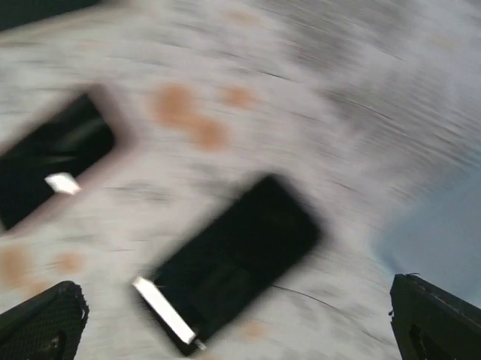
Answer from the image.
tool tip to the pale blue case near (470, 217), distance please
(Unit: cm) Round it. Number only.
Answer:
22
